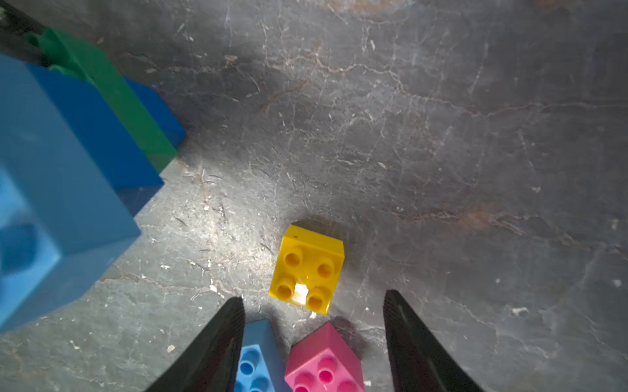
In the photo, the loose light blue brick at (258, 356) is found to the left of the gripper.
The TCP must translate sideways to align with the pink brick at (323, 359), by 0.007 meters right.
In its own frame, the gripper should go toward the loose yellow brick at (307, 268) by 0.001 meters left and 0.007 meters up.
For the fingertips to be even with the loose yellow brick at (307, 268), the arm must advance 0.019 meters.
